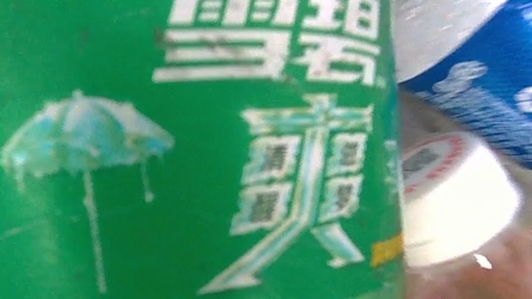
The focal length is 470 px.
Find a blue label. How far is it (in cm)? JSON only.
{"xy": [518, 54], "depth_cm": 8.2}
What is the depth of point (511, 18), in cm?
7.9
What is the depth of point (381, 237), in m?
0.06
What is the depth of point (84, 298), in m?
0.05
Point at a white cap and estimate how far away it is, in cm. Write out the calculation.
Position in the image: (462, 197)
Edges: (461, 133), (463, 253)
Size in the image = √((463 − 461)² + (253 − 133)²) = 120 px
Real size ≈ 2.6 cm
Depth = focal length × real size ÷ size in the image = 470 × 2.6 ÷ 120 = 10.2 cm
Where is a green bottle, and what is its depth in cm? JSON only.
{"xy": [138, 123], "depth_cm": 4.8}
